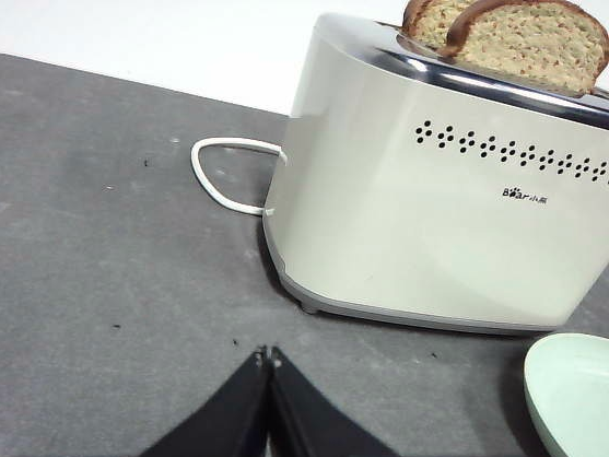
How far left/right, up/down and in/out from the fingertips is the toaster at (437, 199)?
A. 0.104 m to the left, then 0.002 m up, then 0.182 m forward
B. 0.104 m to the right, then 0.002 m up, then 0.182 m forward
B
Which side of the fingers is the bread at (547, 43) on, and how far over?
A. 0.164 m to the right
B. 0.164 m to the left
A
With 0.5 m more along my pointing direction, would I still be short of the bread at (547, 43)?
A. Yes
B. No
B
In the wrist-mounted camera's frame, is an up or a down shift needed to point at the bread at (547, 43)?
A. up
B. down
A
